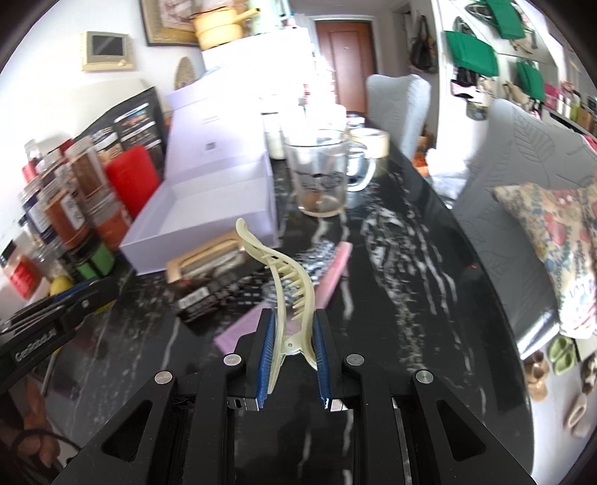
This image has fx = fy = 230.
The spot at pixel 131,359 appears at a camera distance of 0.193 m.
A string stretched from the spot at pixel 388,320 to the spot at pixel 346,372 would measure 0.144 m.
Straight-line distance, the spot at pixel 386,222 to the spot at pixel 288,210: 0.147 m.
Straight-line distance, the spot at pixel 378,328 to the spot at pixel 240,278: 0.142 m.
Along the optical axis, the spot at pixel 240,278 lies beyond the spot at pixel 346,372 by 0.155 m.
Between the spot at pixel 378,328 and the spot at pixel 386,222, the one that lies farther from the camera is the spot at pixel 386,222.
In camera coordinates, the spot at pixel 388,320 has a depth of 0.195 m.
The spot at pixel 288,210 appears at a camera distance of 0.348 m.
